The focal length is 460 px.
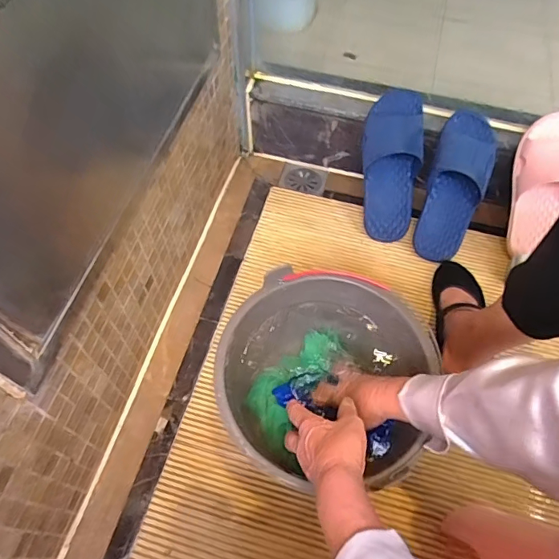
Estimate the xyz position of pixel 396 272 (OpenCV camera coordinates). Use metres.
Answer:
(0.228, -0.013, 0.892)

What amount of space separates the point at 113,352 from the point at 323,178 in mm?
611

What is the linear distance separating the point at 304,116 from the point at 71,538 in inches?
32.49

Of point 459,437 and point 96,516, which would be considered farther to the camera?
point 96,516

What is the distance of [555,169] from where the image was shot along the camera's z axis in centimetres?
86.0

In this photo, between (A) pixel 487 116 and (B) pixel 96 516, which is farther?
(A) pixel 487 116

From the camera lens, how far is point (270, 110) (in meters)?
0.928

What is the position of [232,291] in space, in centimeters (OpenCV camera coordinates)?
(-8.8, 2.2, 85.8)

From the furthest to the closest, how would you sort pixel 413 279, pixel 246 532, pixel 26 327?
pixel 413 279, pixel 246 532, pixel 26 327

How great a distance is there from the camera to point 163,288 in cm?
77.2

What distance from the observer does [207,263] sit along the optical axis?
887 millimetres

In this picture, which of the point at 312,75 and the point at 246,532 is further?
the point at 312,75

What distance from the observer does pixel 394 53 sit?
1213mm

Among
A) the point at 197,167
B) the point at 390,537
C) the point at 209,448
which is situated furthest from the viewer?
the point at 197,167

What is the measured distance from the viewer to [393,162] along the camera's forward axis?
87.7 cm

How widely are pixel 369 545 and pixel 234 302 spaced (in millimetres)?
554

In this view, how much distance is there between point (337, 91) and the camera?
0.927 metres

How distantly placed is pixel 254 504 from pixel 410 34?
49.58 inches

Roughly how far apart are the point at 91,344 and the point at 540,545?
55.3 centimetres

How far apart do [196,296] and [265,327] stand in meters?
0.219

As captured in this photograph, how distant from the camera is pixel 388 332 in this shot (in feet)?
2.240

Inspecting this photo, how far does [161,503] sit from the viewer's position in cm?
66.1

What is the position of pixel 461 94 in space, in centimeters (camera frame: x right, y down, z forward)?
(54.7, -55.7, 137.4)
